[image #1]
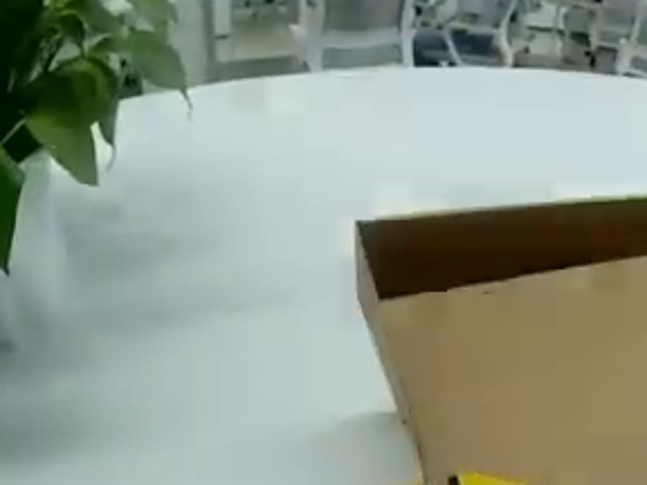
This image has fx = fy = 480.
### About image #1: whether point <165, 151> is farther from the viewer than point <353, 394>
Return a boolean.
true

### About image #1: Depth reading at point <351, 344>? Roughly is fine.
306 mm

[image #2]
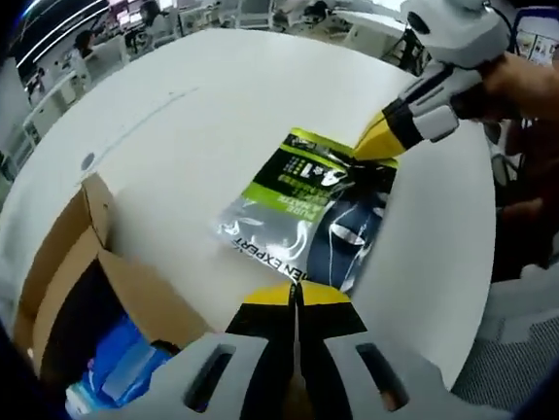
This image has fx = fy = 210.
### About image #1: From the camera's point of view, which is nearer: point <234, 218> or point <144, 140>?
point <234, 218>

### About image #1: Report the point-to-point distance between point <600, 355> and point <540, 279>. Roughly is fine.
57 mm

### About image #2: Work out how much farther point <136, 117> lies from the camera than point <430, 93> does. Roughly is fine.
188 mm

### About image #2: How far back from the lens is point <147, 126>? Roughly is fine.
270 mm

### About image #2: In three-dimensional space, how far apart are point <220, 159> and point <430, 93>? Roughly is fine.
220 mm

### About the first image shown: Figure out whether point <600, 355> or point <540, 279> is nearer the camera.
point <600, 355>

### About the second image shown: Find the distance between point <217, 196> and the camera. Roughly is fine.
205 mm

